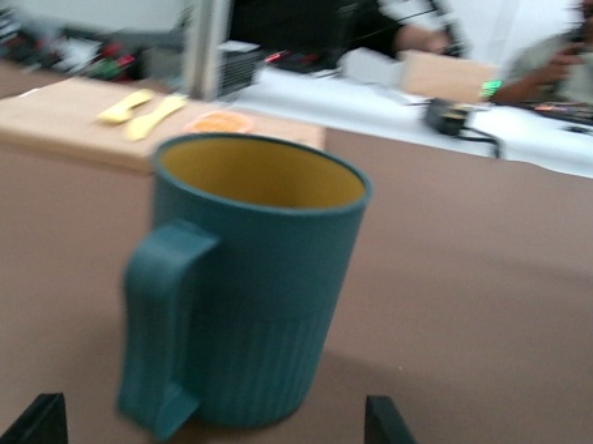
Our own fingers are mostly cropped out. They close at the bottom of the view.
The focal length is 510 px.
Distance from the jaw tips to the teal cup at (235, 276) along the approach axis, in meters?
0.007
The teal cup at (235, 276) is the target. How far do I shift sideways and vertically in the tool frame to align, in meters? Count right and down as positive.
(0.007, -0.047)
